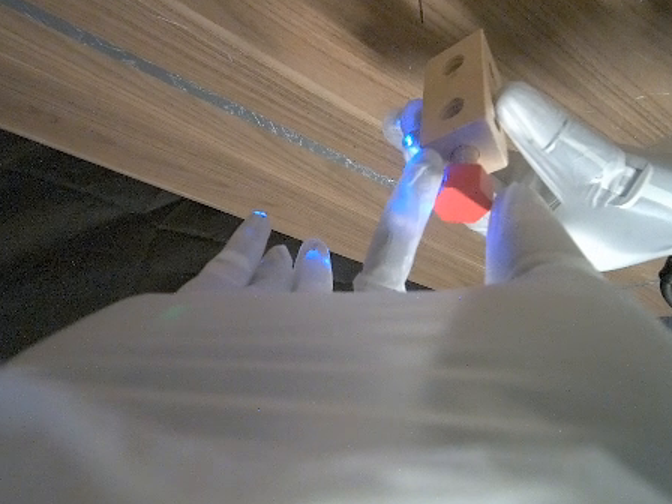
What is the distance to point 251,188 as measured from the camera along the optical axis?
0.531 meters

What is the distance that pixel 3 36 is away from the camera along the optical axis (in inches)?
13.72

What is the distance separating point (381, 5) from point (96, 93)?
340 mm

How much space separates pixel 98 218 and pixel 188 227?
128mm

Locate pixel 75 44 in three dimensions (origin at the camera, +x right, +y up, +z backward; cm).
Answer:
(-26.0, 19.2, -34.4)

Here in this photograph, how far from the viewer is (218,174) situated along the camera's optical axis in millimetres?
510

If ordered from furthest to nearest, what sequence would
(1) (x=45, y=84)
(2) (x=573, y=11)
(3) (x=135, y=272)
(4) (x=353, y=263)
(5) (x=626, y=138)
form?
(4) (x=353, y=263)
(3) (x=135, y=272)
(1) (x=45, y=84)
(5) (x=626, y=138)
(2) (x=573, y=11)

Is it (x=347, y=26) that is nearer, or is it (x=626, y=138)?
(x=347, y=26)

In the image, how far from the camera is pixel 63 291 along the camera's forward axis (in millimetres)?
483

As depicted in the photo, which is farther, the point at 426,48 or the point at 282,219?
the point at 282,219

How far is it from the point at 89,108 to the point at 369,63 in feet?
1.160

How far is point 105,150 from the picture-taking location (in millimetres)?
495

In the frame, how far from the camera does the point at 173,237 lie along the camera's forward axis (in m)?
0.569

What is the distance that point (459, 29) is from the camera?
0.276 m

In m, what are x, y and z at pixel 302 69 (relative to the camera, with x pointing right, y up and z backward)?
(-0.033, 0.164, -0.333)

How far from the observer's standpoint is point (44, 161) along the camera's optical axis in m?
0.505

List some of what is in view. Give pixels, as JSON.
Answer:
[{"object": "red-headed screw", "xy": [461, 201]}]

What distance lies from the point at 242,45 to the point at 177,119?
0.485ft
